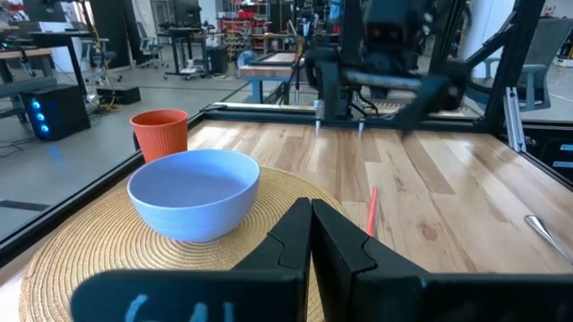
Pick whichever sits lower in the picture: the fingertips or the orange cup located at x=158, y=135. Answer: the fingertips
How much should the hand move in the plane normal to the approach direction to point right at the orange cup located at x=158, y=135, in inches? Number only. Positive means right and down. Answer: -7.8, 1.9
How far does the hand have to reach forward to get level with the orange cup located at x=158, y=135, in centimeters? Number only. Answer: 30.5
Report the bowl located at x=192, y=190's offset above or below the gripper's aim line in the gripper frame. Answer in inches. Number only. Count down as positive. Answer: 4.5
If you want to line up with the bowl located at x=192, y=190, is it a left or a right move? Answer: left
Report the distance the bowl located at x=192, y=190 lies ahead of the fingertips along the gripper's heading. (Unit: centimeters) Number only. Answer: 26.2
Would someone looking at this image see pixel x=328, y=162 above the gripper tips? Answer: yes
